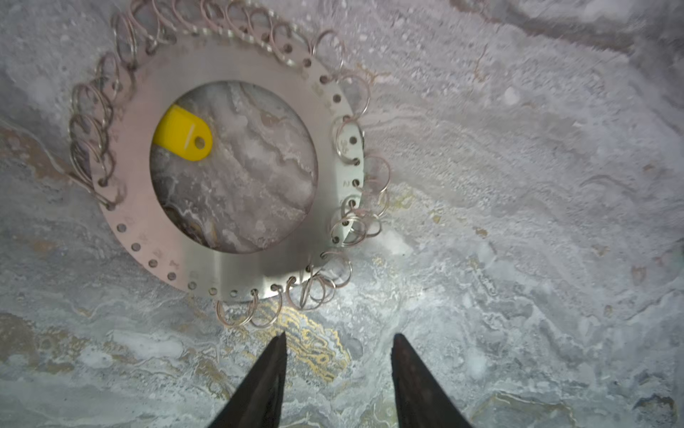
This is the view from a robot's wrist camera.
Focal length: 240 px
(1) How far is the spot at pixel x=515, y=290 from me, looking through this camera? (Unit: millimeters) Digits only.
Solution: 170
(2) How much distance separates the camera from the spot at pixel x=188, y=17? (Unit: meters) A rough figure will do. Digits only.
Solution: 0.12
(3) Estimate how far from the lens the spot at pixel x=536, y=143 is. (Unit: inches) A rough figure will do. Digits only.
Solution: 6
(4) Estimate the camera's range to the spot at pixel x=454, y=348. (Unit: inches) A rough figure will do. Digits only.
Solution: 7
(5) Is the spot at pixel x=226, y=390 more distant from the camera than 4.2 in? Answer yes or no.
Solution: Yes
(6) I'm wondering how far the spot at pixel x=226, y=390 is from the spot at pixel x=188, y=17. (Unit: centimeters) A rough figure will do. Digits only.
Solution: 20
